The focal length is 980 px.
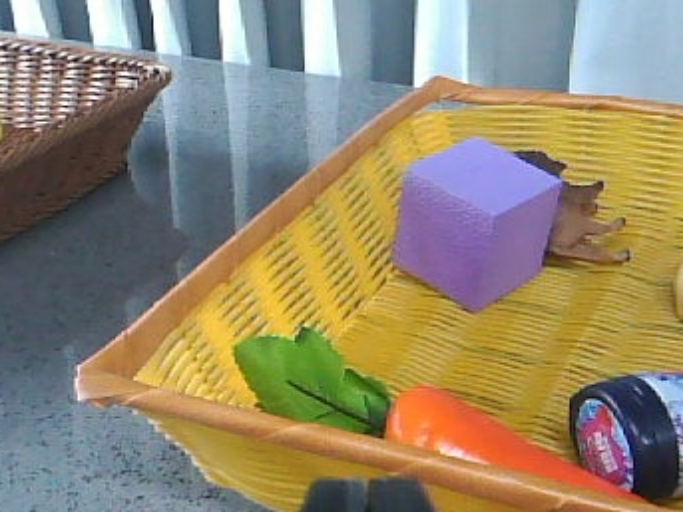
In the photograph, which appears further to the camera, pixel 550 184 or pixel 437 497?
pixel 550 184

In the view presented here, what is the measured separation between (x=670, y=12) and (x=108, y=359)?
0.547 meters

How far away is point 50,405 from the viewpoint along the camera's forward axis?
0.449 metres

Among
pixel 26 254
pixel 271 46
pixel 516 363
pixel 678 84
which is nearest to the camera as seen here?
pixel 516 363

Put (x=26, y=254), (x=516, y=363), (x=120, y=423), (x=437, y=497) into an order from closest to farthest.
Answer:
(x=437, y=497), (x=120, y=423), (x=516, y=363), (x=26, y=254)

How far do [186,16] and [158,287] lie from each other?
448 mm

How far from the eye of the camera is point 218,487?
399 millimetres

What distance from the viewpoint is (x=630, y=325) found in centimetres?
49.5

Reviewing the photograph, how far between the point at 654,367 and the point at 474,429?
150 mm

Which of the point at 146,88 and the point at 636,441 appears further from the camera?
the point at 146,88

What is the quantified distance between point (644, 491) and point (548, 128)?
307 millimetres

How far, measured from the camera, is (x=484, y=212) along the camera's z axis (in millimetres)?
475

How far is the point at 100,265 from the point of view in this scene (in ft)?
1.852

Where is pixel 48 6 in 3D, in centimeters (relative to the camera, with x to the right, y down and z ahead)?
(-28.7, -24.4, 99.3)

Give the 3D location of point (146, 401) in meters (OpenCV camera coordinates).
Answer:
(-0.064, 0.048, 0.320)

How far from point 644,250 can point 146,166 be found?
1.127 ft

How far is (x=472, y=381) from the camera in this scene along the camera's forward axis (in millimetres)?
456

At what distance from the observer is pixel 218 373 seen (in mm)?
395

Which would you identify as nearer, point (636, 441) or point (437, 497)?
point (437, 497)

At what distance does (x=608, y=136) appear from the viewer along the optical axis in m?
0.601

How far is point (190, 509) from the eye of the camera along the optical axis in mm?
388

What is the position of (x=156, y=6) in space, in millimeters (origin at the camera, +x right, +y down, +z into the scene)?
(-169, -226, 918)

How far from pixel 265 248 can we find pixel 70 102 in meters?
0.337
